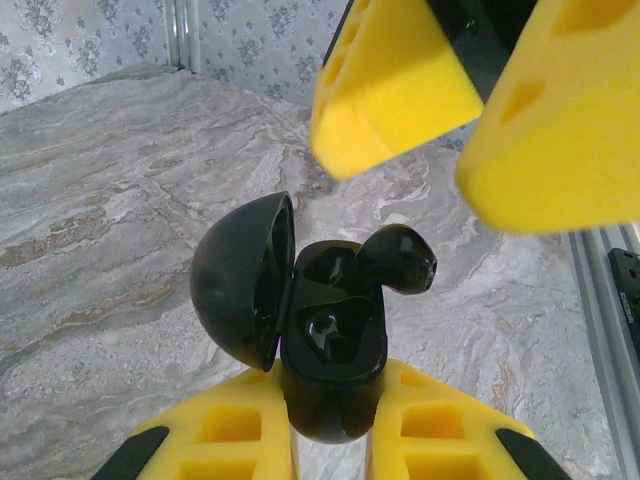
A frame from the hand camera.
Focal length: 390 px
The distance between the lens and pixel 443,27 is 12 centimeters.
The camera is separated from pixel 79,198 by 39 centimeters.
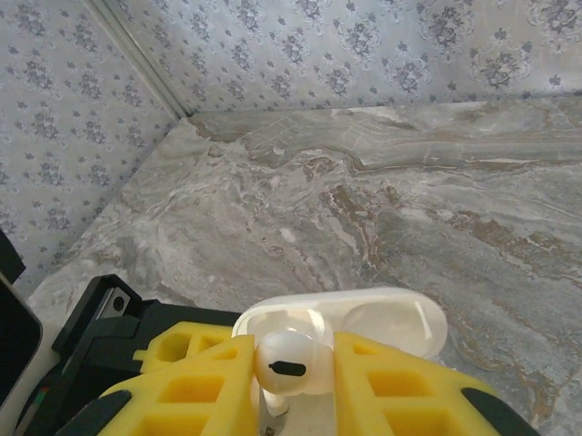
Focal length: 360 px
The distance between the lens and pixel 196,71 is 72 centimeters.
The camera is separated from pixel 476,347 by 29 centimeters.
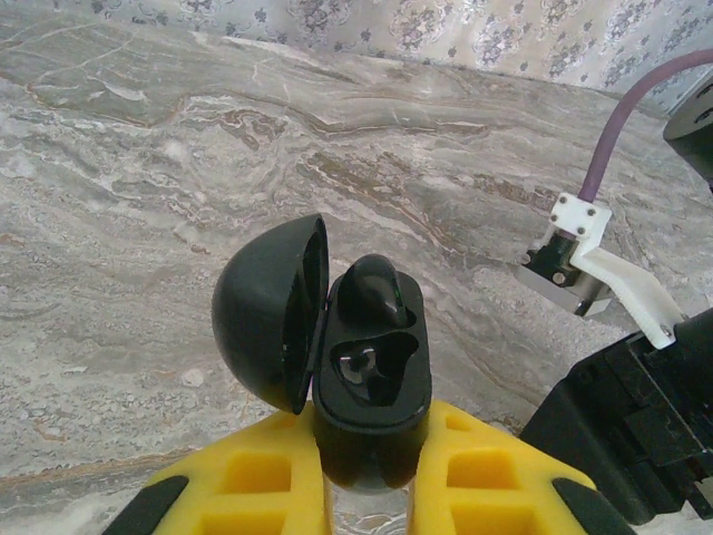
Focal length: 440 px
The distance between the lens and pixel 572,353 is 32 centimeters.
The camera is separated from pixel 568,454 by 19 centimeters.
